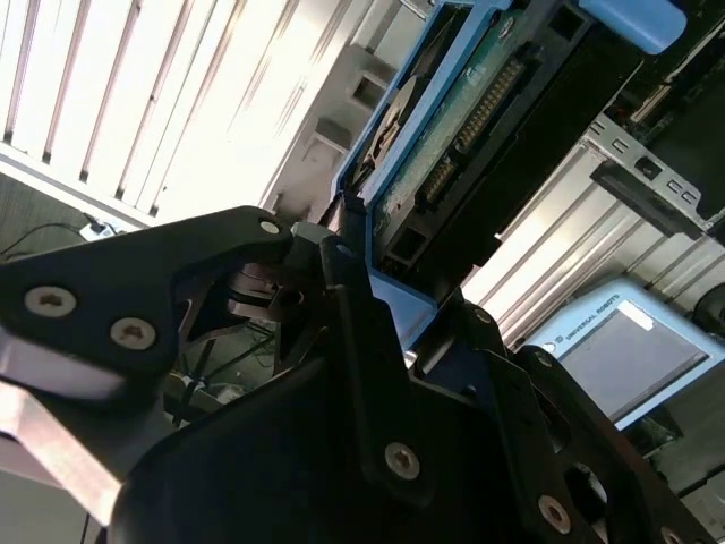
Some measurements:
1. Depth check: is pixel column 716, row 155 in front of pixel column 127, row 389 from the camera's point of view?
no
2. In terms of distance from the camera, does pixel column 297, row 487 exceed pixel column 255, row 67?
no
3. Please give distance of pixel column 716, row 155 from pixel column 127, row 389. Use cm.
45.0 cm
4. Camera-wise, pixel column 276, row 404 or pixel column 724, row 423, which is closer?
pixel column 276, row 404
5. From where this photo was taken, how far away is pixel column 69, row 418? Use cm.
6.1 cm
